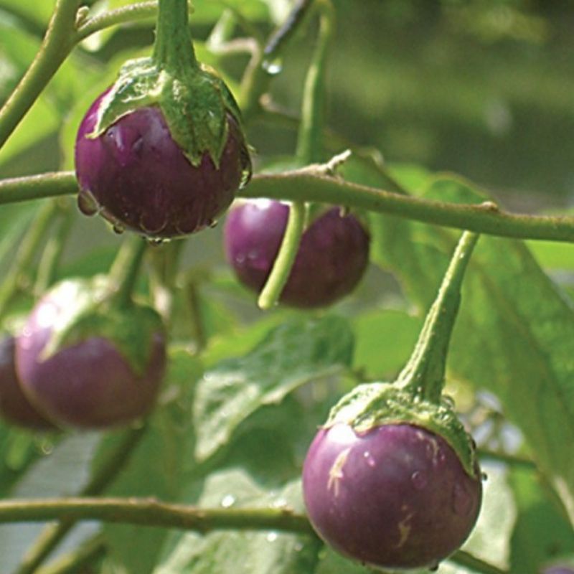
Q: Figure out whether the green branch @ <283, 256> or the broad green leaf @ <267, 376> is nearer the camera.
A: The green branch.
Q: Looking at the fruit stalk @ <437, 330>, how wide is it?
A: 0.7 cm.
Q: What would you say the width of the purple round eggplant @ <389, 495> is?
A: 4.3 cm.
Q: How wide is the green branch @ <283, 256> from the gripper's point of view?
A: 0.4 cm.
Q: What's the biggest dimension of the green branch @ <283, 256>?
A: 2.8 cm.
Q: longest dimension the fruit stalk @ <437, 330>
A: 4.3 cm.
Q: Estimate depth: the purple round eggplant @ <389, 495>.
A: 47.5 cm.
